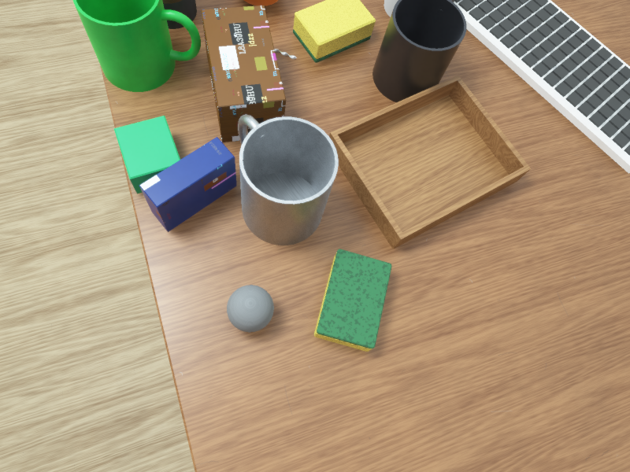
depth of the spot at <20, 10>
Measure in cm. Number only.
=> 161.2
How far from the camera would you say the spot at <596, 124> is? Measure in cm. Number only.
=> 61.2
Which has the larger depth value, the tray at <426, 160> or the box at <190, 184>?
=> tray
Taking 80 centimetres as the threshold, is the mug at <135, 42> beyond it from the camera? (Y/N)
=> N.
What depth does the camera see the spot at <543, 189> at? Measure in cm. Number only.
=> 58.8
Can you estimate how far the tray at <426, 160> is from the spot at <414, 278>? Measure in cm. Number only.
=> 14.8
